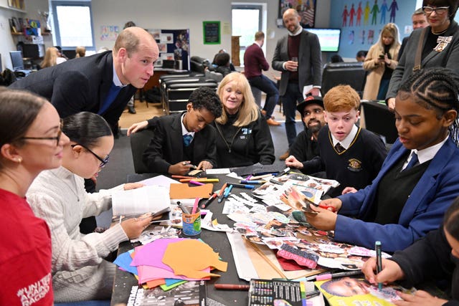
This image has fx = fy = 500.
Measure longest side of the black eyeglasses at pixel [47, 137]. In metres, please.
0.14

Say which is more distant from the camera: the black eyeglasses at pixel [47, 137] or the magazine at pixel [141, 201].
magazine

